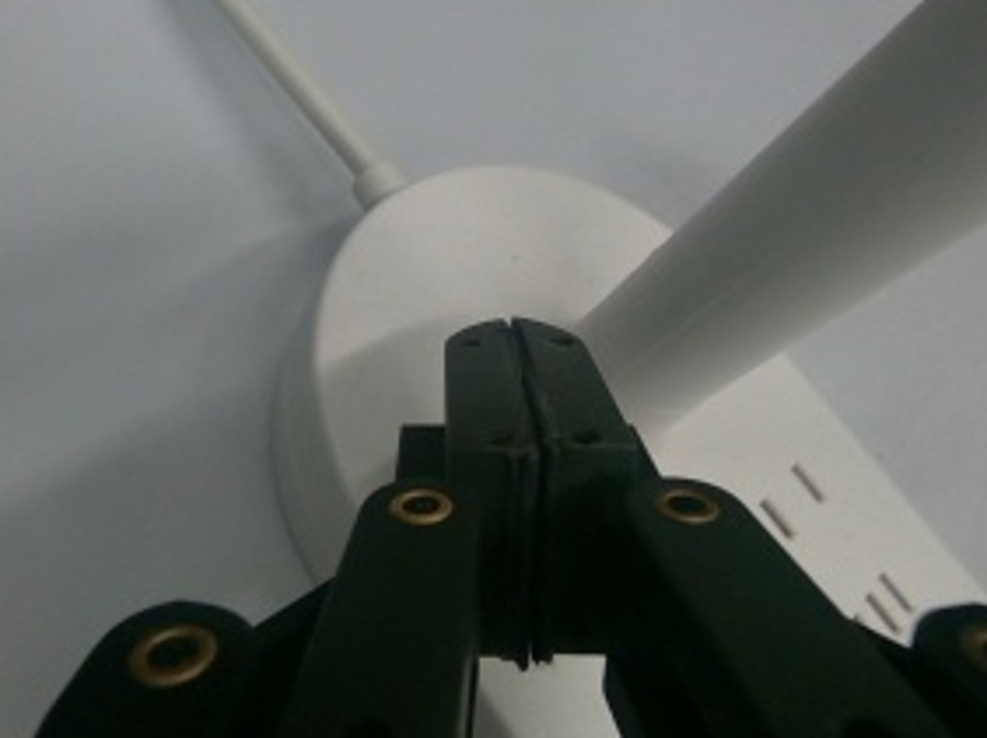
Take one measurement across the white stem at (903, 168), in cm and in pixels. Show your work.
Physical span ≈ 2.1 cm
Endpoints: (845, 77), (949, 239)
Apparent span = √((949 - 845)² + (239 - 77)²) = 193 px
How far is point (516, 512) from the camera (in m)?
0.077
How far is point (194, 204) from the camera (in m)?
0.154
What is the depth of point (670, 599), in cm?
6.1
